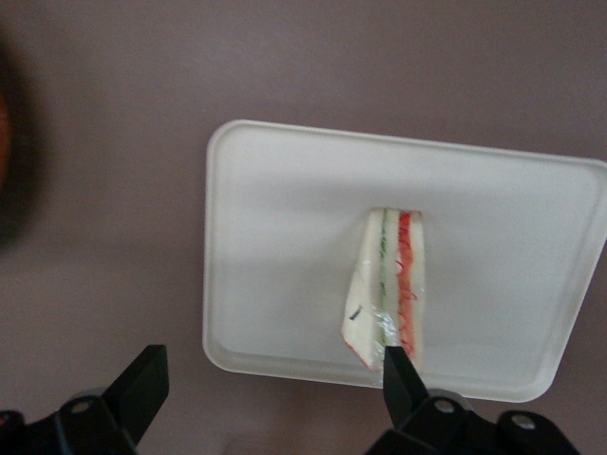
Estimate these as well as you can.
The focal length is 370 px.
For point [276, 255] versus point [393, 334], the deeper object is point [276, 255].
Point [266, 369] is at a depth of 0.407 meters.
Point [169, 278] appears at a camera distance of 0.382 meters.
Relative to the camera, point [226, 20] sits at a depth of 0.309 meters.
Point [100, 305] appears at a camera distance of 0.396 meters.
Taking depth into account, point [303, 318] and point [393, 334] are 0.108 meters apart.
